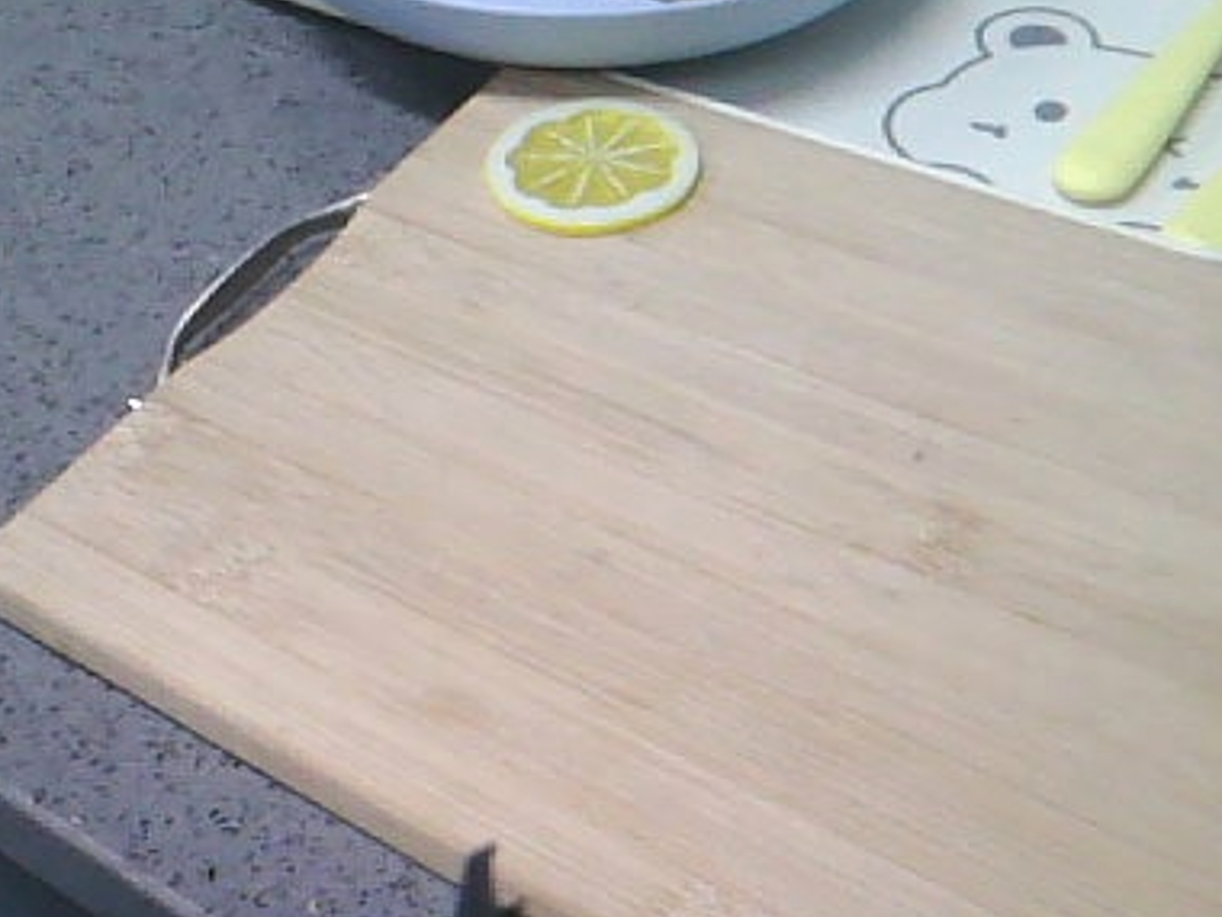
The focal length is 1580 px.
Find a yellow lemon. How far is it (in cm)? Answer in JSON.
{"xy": [596, 165], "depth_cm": 43.5}
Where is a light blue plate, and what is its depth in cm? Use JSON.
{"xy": [631, 24], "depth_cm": 44.5}
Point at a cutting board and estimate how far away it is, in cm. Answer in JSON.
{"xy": [902, 587], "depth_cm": 33.9}
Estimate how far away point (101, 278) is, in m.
0.45
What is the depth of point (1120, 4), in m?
0.49
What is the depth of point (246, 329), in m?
0.41
